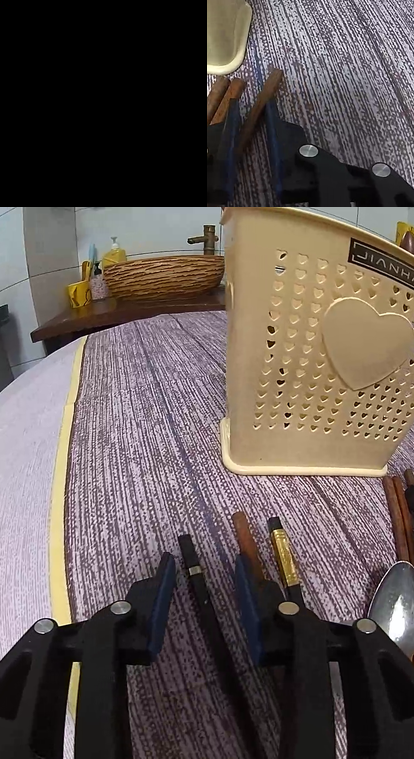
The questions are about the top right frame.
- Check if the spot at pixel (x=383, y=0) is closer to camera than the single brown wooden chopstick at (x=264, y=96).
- nope
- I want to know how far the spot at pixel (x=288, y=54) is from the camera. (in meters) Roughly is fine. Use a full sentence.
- The distance between the lens and the spot at pixel (x=288, y=54) is 0.15m.
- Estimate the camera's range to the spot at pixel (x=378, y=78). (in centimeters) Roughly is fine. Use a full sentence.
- The distance between the lens and the spot at pixel (x=378, y=78) is 15cm.
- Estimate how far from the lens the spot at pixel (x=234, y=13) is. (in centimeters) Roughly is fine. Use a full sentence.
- The z-distance from the camera to the spot at pixel (x=234, y=13) is 12cm.
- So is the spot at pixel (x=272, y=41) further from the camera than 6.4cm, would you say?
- yep
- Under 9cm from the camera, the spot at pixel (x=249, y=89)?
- nope
